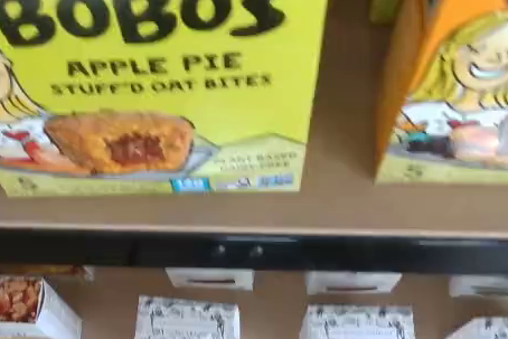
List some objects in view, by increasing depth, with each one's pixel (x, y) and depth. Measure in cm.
- white yellow food box: [316, 281], 95.0 cm
- white yellow food box: [243, 280], 98.0 cm

